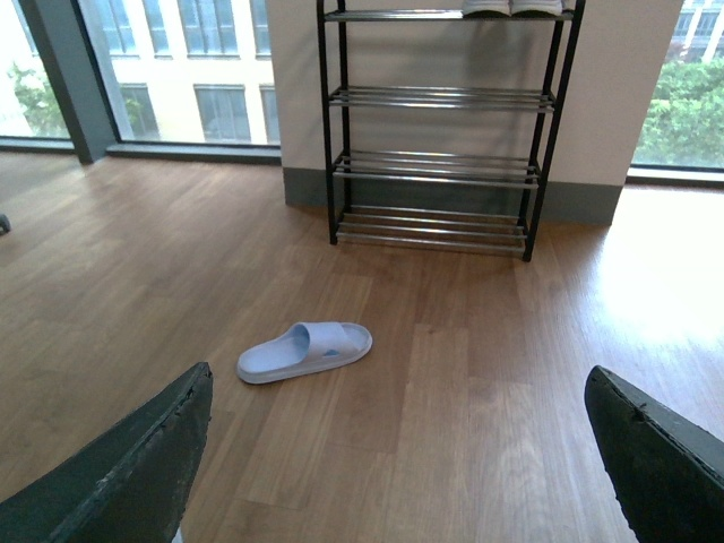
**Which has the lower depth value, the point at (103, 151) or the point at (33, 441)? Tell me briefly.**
Closer: the point at (33, 441)

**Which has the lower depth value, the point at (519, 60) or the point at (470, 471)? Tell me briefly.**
Closer: the point at (470, 471)

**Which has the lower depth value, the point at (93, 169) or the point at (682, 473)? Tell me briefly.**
Closer: the point at (682, 473)

